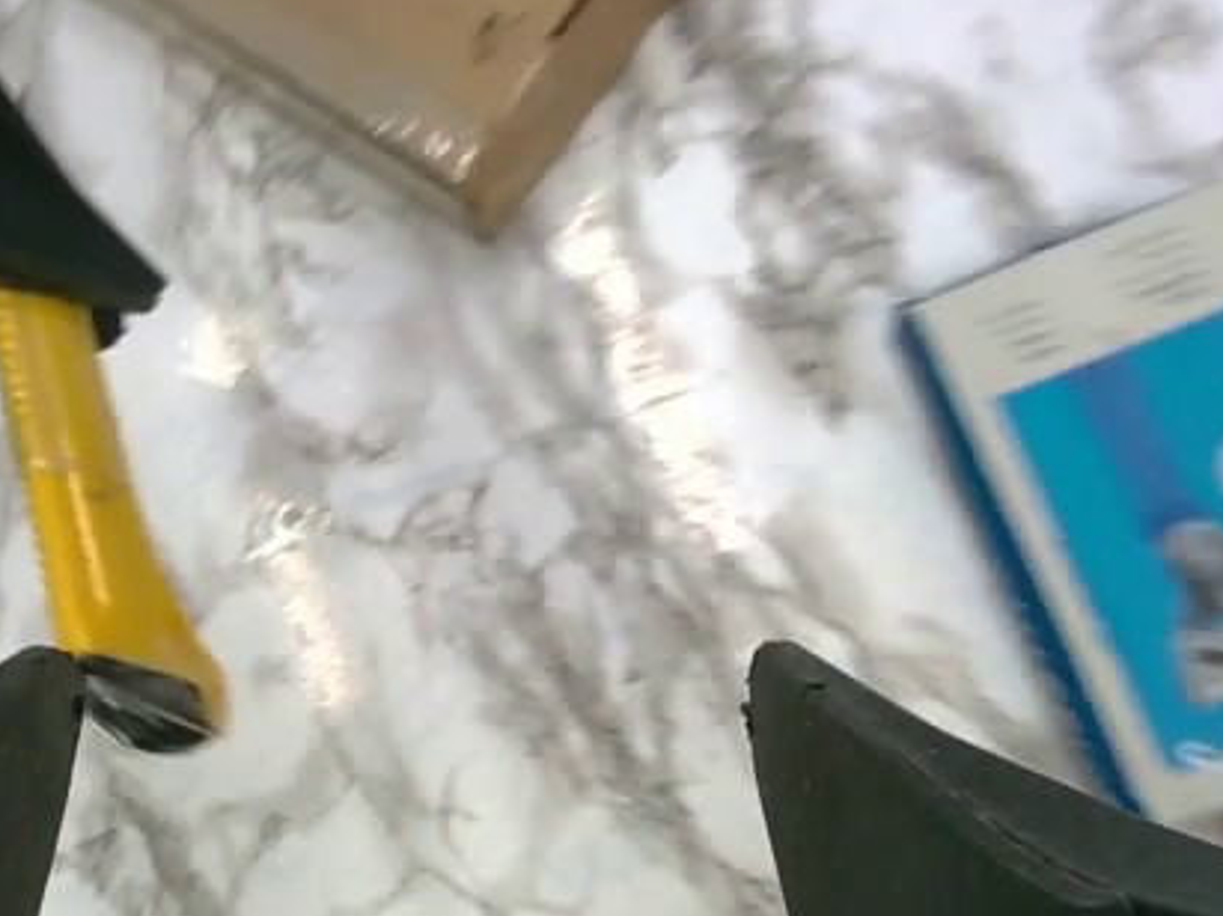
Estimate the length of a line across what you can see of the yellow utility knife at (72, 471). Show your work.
Real size: about 10.0 cm
Endpoints: (6, 290), (173, 748)
Size in pixels = sqrt((173 - 6)^2 + (748 - 290)^2) = 487 px
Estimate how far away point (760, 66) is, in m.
0.456
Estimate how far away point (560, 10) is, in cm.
41.0
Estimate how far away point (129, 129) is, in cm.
51.3
